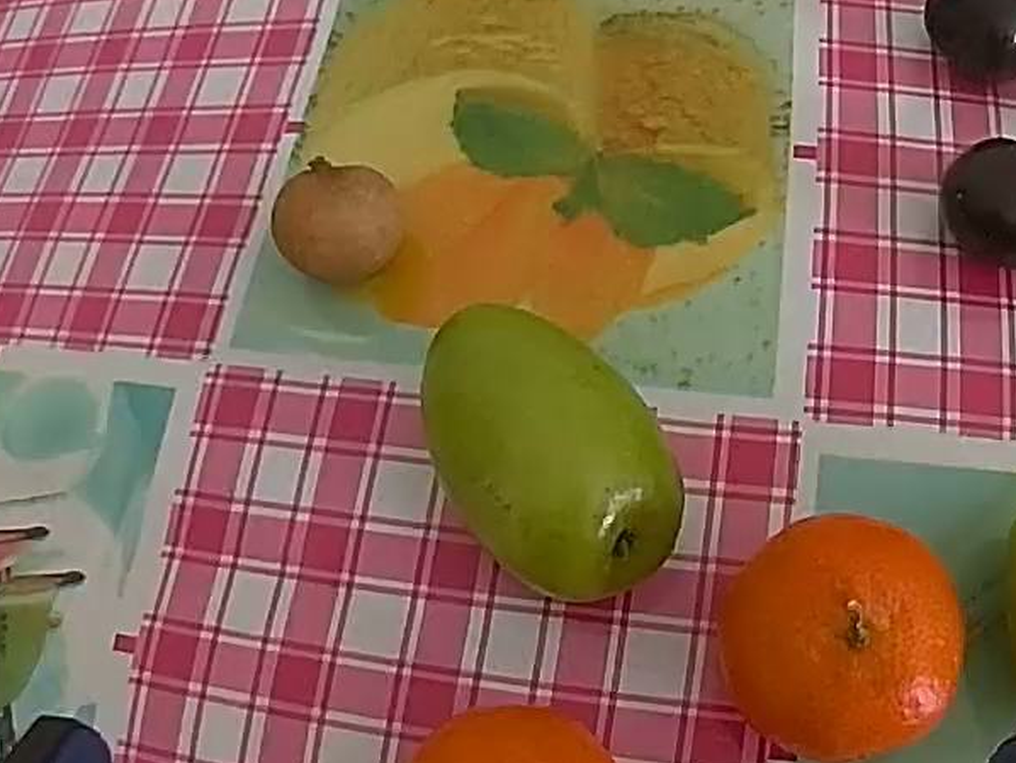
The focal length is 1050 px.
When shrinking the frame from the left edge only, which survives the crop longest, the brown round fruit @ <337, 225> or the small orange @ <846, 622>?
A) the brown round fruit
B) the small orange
B) the small orange
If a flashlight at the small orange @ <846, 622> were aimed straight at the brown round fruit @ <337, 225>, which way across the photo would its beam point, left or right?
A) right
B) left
B) left
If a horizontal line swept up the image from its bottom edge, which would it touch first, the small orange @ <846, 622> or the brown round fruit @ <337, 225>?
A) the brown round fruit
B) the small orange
B) the small orange
